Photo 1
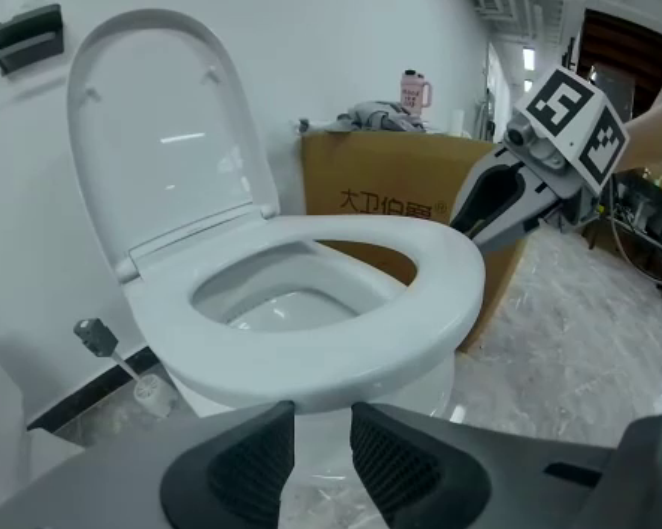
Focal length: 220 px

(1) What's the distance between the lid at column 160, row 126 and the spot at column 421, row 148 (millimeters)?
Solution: 606
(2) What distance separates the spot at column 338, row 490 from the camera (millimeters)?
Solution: 370
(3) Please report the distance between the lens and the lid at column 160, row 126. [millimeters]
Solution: 355
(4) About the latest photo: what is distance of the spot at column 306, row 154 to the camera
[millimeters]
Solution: 850
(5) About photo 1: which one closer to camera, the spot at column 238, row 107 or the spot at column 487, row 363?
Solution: spot at column 238, row 107
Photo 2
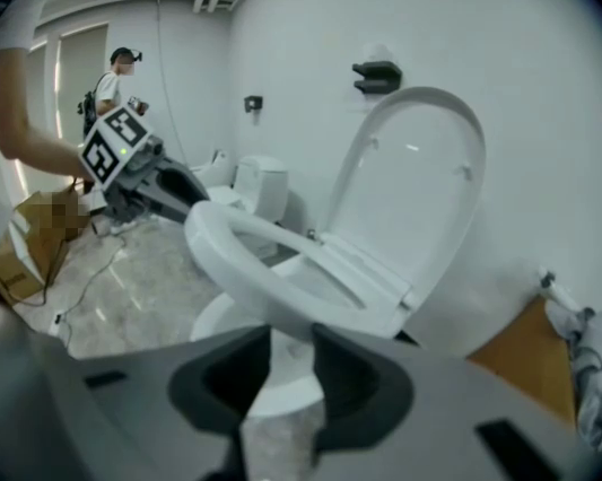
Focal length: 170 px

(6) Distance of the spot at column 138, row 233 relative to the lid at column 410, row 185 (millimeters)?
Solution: 1922
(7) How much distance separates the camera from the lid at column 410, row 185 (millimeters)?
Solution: 392
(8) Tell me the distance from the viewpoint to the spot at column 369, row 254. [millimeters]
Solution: 503
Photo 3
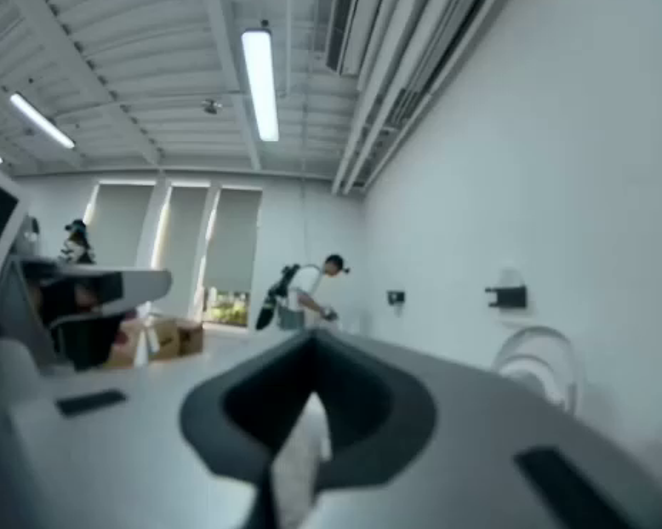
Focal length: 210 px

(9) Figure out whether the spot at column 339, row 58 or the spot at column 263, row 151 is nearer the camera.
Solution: spot at column 339, row 58
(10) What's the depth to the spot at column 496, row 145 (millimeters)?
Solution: 855
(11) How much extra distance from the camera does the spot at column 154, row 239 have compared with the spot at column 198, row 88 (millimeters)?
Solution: 1184
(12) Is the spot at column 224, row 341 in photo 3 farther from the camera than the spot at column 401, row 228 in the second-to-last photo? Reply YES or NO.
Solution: YES
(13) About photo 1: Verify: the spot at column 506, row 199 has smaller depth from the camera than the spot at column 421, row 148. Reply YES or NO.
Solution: YES
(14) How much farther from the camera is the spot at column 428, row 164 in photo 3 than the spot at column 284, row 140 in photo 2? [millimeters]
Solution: 400
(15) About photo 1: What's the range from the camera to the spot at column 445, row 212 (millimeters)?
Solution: 580
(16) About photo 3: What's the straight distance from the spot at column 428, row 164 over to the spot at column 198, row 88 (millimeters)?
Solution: 2264
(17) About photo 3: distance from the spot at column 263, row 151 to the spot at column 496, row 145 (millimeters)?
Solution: 2694
